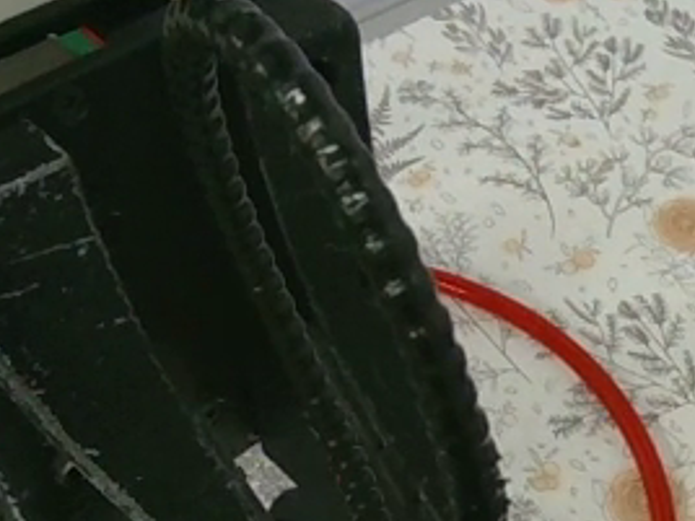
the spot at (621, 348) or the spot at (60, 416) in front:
The spot at (60, 416)
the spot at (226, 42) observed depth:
15 cm
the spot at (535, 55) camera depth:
75 cm
